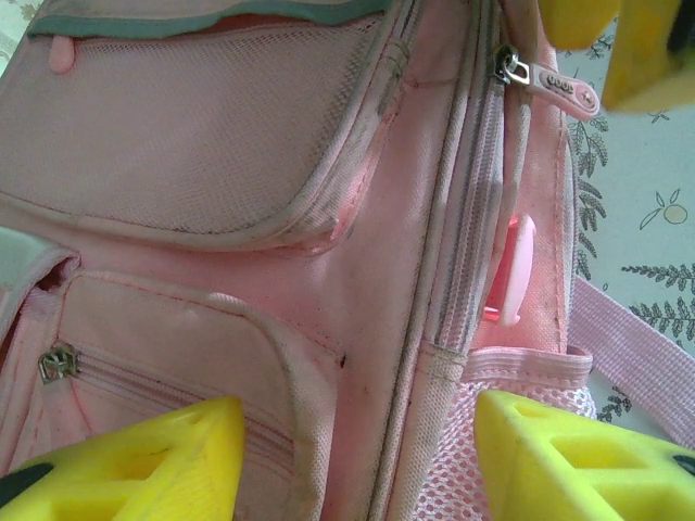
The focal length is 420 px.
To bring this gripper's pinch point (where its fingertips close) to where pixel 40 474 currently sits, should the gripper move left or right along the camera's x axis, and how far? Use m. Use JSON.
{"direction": "left", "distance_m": 0.048}

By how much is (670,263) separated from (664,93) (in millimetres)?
98

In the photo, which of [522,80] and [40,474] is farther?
[522,80]

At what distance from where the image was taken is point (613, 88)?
4.32 inches

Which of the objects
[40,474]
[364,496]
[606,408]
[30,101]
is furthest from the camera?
[30,101]

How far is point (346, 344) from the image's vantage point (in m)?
0.124

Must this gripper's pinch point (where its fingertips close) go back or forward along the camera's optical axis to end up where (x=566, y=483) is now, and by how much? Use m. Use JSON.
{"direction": "back", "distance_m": 0.036}

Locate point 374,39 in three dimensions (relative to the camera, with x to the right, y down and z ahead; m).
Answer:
(0.007, -0.071, 0.135)

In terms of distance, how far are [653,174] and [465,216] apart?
0.379ft

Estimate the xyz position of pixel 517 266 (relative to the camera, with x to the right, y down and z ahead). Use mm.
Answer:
(52, 2, 131)

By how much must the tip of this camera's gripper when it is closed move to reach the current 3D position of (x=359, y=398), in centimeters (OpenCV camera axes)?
(0.1, 0.4, 2.3)

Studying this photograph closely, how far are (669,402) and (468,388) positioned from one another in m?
0.083

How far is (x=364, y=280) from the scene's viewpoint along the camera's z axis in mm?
126

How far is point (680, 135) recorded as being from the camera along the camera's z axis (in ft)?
0.591

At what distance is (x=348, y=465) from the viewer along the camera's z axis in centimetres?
11.3

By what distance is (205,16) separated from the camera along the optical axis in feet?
0.559

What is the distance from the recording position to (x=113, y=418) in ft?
0.466

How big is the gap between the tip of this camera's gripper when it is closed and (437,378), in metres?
0.028

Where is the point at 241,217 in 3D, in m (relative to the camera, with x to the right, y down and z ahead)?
(-0.035, -0.014, 0.134)

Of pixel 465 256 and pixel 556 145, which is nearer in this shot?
pixel 465 256

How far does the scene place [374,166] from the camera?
135 millimetres

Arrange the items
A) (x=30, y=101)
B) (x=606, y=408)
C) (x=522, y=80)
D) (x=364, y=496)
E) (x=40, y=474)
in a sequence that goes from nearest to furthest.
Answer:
(x=40, y=474) < (x=364, y=496) < (x=522, y=80) < (x=606, y=408) < (x=30, y=101)

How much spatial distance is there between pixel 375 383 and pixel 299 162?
71 mm

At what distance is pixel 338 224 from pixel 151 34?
0.133m

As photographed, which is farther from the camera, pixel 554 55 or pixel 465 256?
pixel 554 55

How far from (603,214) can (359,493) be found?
15.3 cm

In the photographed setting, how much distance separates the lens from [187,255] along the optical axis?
5.78 inches
